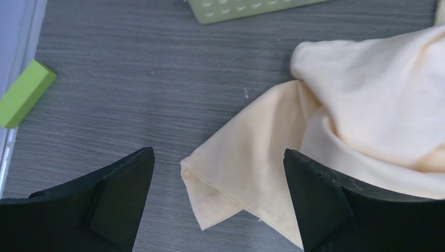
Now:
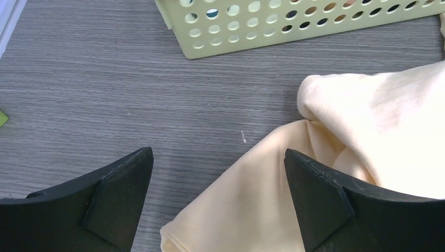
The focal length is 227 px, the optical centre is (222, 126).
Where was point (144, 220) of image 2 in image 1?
[167, 155]
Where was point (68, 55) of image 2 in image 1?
[98, 19]
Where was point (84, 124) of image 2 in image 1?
[117, 80]
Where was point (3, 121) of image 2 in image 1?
[53, 77]
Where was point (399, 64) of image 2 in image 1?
[390, 30]
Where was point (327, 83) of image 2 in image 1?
[315, 49]
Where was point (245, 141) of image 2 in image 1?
[247, 97]
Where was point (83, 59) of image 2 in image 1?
[111, 23]
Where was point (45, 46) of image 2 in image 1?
[77, 11]
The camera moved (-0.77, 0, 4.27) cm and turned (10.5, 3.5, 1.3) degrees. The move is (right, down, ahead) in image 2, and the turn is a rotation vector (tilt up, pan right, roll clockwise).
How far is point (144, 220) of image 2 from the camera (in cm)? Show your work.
Same point in image 1: (167, 155)
Lens distortion: small
With the camera's turn undone = (167, 155) rotated by (-10.5, -3.5, -1.3) degrees = (151, 201)
Parallax in y = 201 - 220 = -19 px
Pixels from centre = 201 - 126 = 75 px
Depth = (focal length · move down - pixels from centre · move ahead) / parallax = (227 · 0 - 75 · 4.27) / (-19) = (0 - 320.25) / (-19) = -320.25 / (-19) = 16.9 cm
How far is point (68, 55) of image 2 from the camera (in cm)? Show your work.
Same point in image 1: (98, 19)
Lens distortion: small
With the camera's turn undone = (98, 19) rotated by (-10.5, -3.5, -1.3) degrees = (86, 66)
Parallax in x = 86 - 68 = 18 px
Pixels from centre = 86 - 222 = -136 px
Depth = (focal length · move right - pixels from centre · move ahead) / parallax = (227 · (-0.77) - (-136) · 4.27) / 18 = (-174.79 - (-580.72)) / 18 = 405.93 / 18 = 22.6 cm
